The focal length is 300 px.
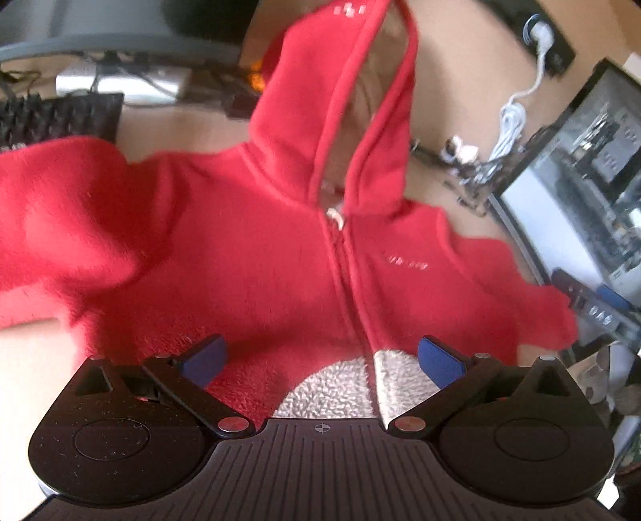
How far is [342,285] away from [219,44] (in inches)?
8.75

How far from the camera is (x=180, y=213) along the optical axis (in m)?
0.193

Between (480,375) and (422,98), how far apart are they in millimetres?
437

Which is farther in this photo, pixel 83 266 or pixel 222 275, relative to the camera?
pixel 222 275

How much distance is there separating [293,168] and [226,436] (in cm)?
21.1

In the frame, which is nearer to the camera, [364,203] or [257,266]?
[257,266]

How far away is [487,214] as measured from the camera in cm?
47.9

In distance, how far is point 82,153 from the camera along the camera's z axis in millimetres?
139

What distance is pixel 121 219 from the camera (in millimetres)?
156

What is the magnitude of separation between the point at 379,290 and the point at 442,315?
63 mm

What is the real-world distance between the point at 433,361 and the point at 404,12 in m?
0.327

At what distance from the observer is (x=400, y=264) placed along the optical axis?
0.262 meters

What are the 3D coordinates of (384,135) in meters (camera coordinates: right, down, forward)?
(0.062, -0.125, 0.271)

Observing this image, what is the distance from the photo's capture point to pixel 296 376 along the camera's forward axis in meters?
0.165

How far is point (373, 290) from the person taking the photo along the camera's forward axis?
8.99 inches

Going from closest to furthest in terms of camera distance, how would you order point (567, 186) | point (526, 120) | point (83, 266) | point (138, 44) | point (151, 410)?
point (151, 410) < point (83, 266) < point (138, 44) < point (567, 186) < point (526, 120)

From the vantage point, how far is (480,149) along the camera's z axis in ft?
1.581

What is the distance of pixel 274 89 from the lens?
20.6 cm

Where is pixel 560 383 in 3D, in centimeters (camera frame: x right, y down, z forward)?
(7.1, 3.5, 6.3)

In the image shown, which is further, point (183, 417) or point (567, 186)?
point (567, 186)

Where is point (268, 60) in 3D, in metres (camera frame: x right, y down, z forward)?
(-0.052, -0.201, 0.246)

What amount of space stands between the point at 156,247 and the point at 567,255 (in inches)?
20.52

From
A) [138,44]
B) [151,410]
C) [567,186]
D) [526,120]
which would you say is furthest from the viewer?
[526,120]
